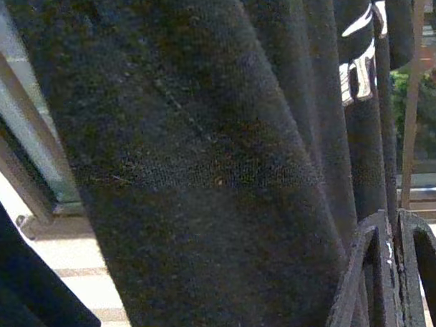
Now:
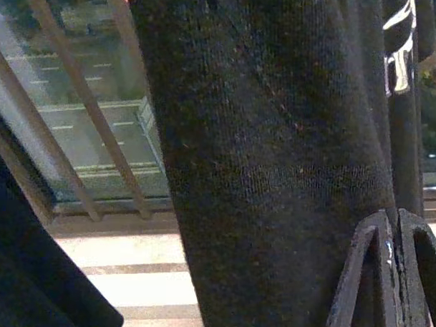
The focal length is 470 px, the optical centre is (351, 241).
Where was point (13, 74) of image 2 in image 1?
[14, 75]
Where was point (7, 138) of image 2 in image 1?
[8, 139]
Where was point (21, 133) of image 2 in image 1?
[22, 134]
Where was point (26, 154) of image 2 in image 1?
[27, 155]
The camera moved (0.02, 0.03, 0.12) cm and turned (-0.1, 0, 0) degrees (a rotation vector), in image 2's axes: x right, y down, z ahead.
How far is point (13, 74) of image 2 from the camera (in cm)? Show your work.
Same point in image 1: (14, 75)
Lens distortion: small
Corrected for the turn = (14, 75) rotated by (0.1, 0, 0) degrees = (14, 74)
Shift in x = 14 - 13 = 1 px, too small to triangulate
Depth by eye ≈ 95.0 cm
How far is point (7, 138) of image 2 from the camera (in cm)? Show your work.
Same point in image 1: (8, 139)
Lens distortion: small
Corrected for the turn = (8, 139) rotated by (0.1, 0, 0) degrees = (8, 138)
Shift in x = 8 - 7 = 1 px, too small to triangulate
Depth by eye ≈ 104.8 cm
